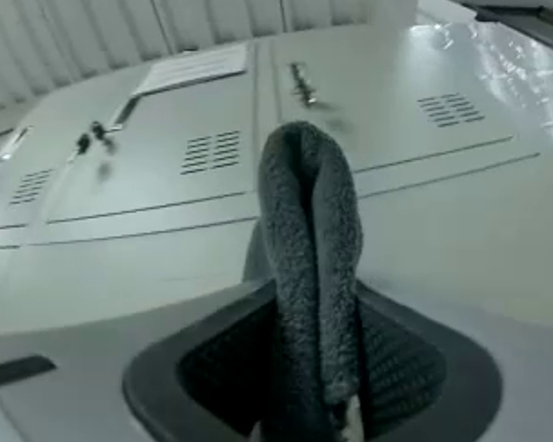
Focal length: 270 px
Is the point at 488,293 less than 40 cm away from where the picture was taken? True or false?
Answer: True
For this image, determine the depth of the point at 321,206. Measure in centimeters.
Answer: 10.8 cm.
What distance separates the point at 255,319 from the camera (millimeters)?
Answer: Its depth is about 90 mm.
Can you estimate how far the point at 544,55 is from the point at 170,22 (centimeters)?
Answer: Straight line: 175.7 cm.
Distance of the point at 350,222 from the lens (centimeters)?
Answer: Roughly 10.6 cm from the viewpoint.
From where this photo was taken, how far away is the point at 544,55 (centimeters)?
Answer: I'd estimate 35.8 cm.
